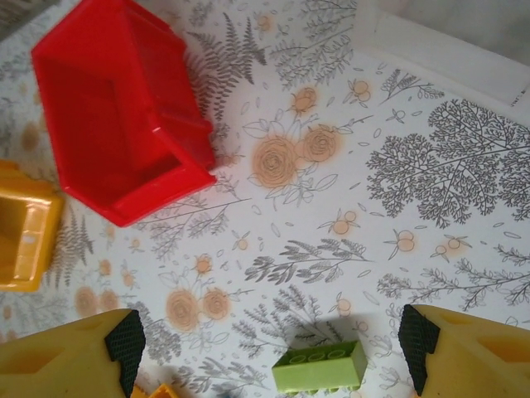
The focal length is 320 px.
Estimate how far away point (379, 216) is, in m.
0.24
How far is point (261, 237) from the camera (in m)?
0.28
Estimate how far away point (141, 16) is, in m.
0.26
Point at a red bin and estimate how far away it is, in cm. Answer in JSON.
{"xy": [127, 128], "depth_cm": 35.0}
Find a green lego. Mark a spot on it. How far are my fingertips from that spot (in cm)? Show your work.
Where the fingertips would meet: pixel (271, 322), depth ≈ 9.3 cm
Green lego: pixel (335, 366), depth ≈ 22.0 cm
Forward = object depth - fingertip depth = 22.0 - 9.3 = 12.7 cm
Right of the fingertips ≈ 4.6 cm
Down from the fingertips ≈ 8.0 cm
Straight-line distance = √(forward² + right² + down²) = √(12.7² + 4.6² + 8.0²) = 15.7 cm
